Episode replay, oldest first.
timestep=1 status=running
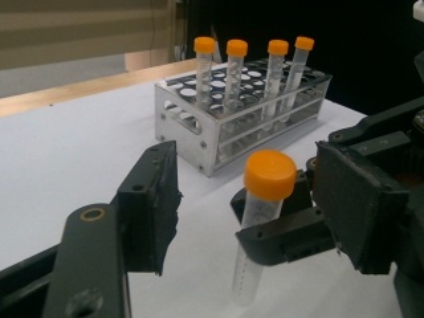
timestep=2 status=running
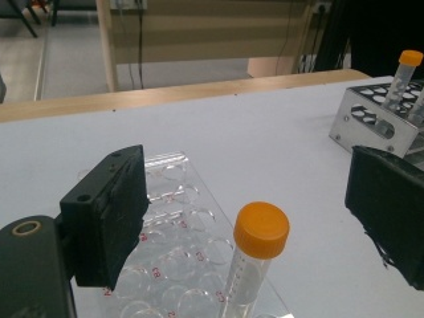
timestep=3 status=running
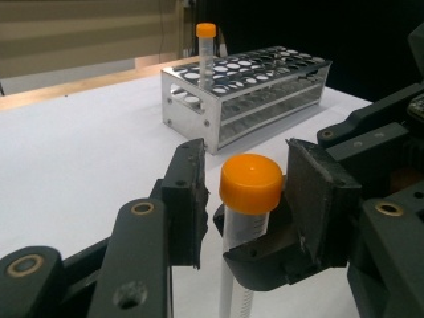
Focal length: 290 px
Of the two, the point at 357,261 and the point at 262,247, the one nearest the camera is the point at 357,261.
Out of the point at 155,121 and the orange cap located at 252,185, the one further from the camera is the point at 155,121.
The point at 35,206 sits 25.7 centimetres from the camera.
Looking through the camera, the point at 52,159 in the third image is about 31.3 centimetres away.
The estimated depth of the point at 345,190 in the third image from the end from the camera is 8.3 centimetres.
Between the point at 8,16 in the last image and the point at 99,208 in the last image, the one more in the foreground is the point at 99,208 in the last image.
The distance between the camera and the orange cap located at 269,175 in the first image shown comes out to 11.5 centimetres.
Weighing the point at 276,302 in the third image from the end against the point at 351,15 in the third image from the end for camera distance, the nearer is the point at 276,302 in the third image from the end.
